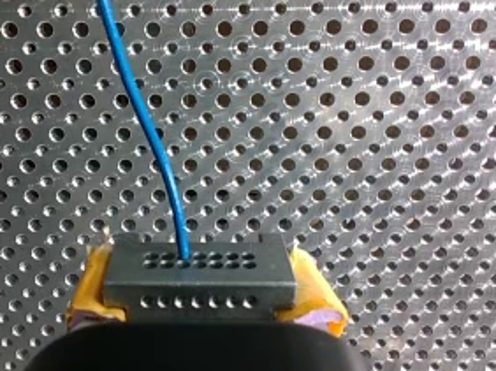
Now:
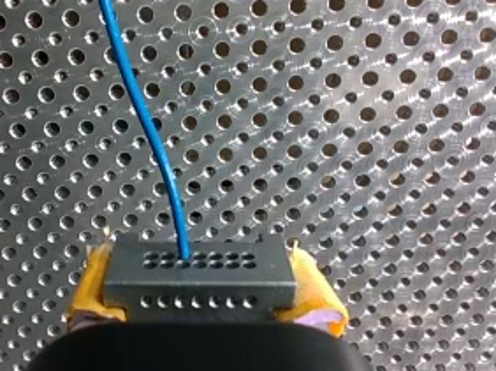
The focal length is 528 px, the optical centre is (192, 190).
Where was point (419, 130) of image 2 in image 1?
[406, 150]
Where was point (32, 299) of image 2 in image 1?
[28, 299]
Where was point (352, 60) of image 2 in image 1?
[346, 81]
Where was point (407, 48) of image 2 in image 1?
[397, 71]
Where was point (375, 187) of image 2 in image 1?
[363, 201]
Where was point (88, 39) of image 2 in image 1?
[97, 50]
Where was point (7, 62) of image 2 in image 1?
[17, 68]
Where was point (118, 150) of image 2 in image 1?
[120, 157]
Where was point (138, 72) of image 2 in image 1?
[142, 84]
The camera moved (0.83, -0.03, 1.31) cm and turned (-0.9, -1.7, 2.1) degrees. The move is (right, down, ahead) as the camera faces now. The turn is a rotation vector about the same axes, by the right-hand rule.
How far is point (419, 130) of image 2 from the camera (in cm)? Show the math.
In image 1: (406, 150)
Lens distortion: small
With the camera's turn undone = (406, 150) rotated by (0.9, 1.7, -2.1) degrees = (423, 133)
Parallax in x = 423 - 419 = 4 px, too small to triangulate
Depth by eye ≈ 30.5 cm
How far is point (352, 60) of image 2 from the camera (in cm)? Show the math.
In image 1: (346, 81)
Lens distortion: small
With the camera's turn undone = (346, 81) rotated by (0.9, 1.7, -2.1) degrees = (359, 65)
Parallax in x = 359 - 352 = 7 px, too small to triangulate
Depth by eye ≈ 29.3 cm
